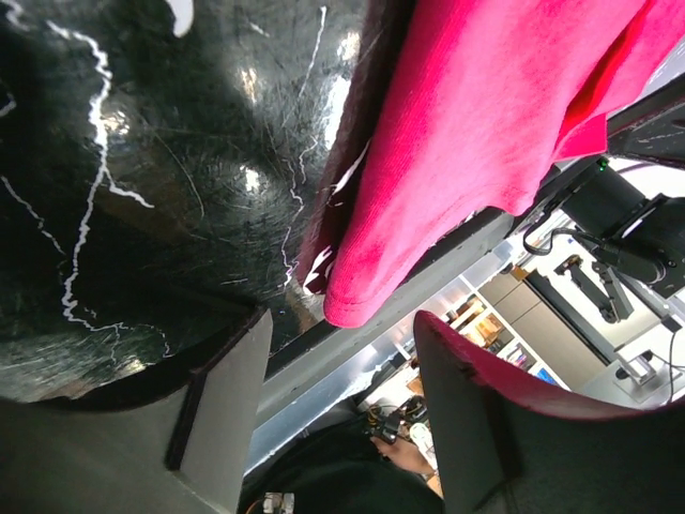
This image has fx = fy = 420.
Would moving the gripper 1.5 centimeters in its pointing direction leave it still before the pink cloth located at (x=505, y=88)? yes
Estimate the left/right move needed to align the gripper with the pink cloth located at (x=505, y=88). 4.9 centimeters to the right
